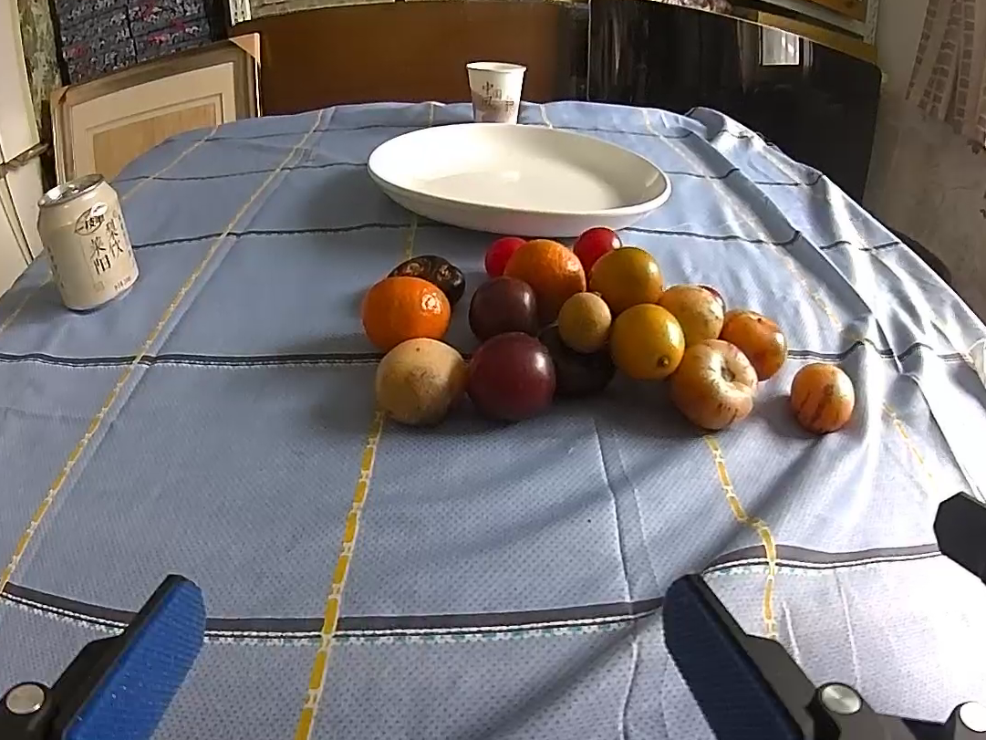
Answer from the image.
<question>Does the width of the dark fruit seen at column 513, row 381 exceed 0.023m? Reply YES or NO.</question>
<answer>YES</answer>
<question>camera to the round tan-brown fruit seen at column 711, row 386 distance pls
(Unit: m) Leave out the unit.</question>
<answer>0.240</answer>
<question>Compare the depth of the dark fruit seen at column 513, row 381 and the paper cup; which is closer to the camera?</question>
<answer>dark fruit</answer>
